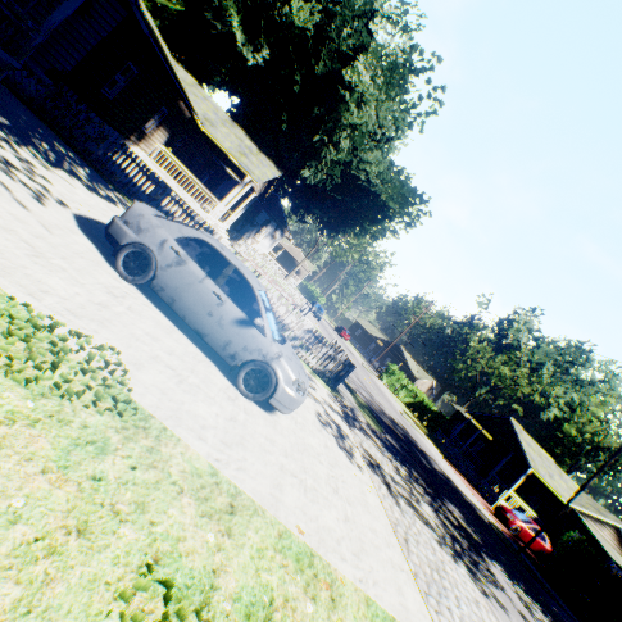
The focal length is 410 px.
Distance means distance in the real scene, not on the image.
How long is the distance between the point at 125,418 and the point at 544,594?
20708 mm

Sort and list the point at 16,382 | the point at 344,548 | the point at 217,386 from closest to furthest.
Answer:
the point at 16,382 < the point at 344,548 < the point at 217,386

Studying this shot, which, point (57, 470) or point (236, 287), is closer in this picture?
point (57, 470)

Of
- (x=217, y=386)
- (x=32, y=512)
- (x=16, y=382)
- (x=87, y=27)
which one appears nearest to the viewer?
(x=32, y=512)

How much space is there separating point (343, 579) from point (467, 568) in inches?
276

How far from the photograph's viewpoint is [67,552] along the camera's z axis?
105 inches

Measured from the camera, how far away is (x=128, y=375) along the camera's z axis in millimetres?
4964

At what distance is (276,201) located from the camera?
4181 cm

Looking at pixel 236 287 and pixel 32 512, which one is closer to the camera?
pixel 32 512

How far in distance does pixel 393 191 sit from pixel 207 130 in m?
13.6

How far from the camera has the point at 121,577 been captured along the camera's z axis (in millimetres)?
2822

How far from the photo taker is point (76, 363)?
433 cm

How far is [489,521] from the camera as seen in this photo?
22245mm

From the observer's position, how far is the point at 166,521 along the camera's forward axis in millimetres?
3552

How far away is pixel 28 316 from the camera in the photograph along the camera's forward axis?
434 centimetres

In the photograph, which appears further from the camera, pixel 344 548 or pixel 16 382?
pixel 344 548

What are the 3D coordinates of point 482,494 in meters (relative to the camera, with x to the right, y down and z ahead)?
(15.51, 16.49, 36.90)

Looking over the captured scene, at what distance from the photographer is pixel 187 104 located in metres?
19.6

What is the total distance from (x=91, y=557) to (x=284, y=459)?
13.4 feet

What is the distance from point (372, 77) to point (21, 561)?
31935mm

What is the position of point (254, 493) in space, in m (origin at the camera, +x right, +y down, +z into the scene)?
(-0.68, 2.21, 5.08)

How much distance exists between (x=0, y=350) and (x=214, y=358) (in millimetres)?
4454

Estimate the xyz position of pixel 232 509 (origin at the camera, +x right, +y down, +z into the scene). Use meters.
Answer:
(-0.82, 2.10, 4.44)
